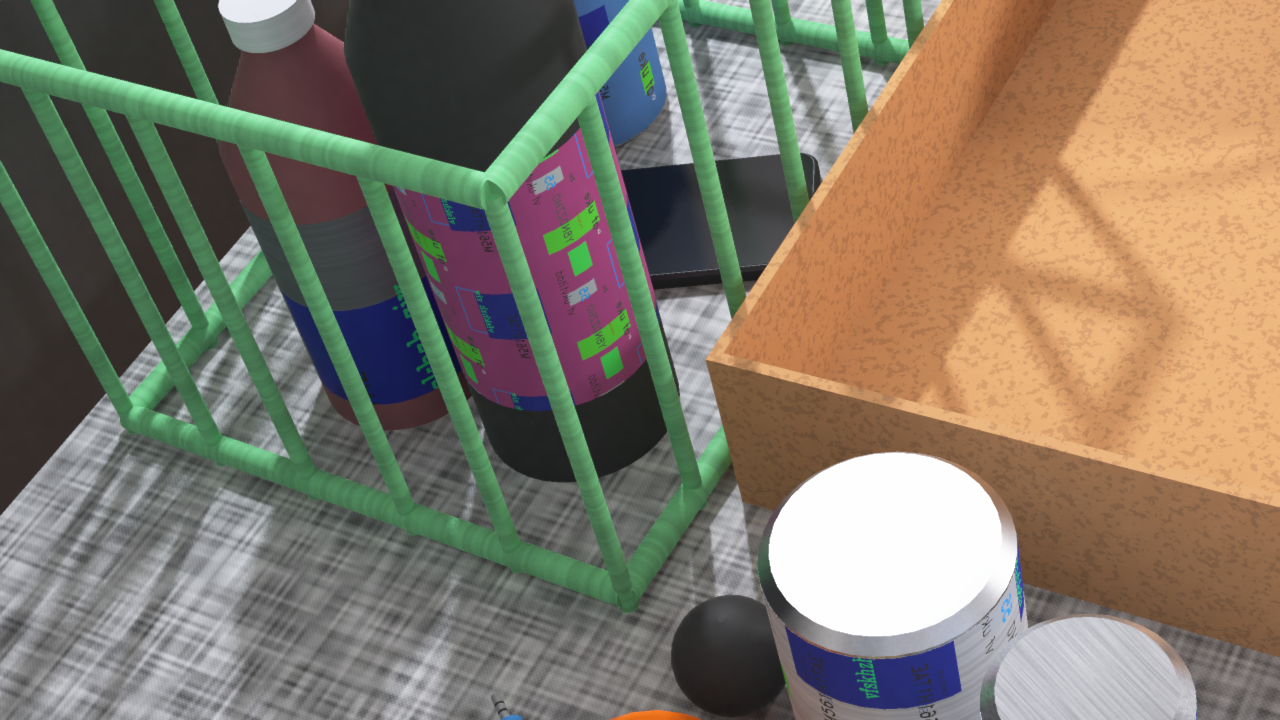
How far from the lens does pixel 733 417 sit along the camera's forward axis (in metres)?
0.74

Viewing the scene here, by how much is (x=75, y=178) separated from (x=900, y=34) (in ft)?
1.24

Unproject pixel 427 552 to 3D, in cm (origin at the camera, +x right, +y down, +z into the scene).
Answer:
(-7.8, 7.1, 79.0)

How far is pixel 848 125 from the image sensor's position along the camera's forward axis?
2.979ft

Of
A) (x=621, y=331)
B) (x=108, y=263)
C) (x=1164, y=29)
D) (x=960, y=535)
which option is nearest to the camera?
(x=960, y=535)

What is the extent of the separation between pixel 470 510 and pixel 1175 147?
1.029 ft

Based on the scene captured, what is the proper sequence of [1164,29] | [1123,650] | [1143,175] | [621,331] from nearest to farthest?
[1123,650], [621,331], [1143,175], [1164,29]

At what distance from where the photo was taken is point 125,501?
84.0cm

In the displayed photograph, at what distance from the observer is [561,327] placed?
743mm

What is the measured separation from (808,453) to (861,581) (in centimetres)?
13.5

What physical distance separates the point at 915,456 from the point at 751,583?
0.14 m

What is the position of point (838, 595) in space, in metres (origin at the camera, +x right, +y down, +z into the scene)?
(0.055, 0.066, 0.600)

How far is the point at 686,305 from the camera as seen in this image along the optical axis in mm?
852

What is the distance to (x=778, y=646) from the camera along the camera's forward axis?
625mm

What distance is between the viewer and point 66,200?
3.150 ft

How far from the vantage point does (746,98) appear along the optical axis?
934mm

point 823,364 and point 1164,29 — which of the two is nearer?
point 823,364

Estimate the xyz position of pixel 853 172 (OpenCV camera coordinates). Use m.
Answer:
(0.078, -0.068, 0.785)

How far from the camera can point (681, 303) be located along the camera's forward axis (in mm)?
854

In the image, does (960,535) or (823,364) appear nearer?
(960,535)

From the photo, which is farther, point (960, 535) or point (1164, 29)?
point (1164, 29)

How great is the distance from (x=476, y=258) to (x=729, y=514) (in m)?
0.14

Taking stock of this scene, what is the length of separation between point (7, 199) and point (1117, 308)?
0.41 m
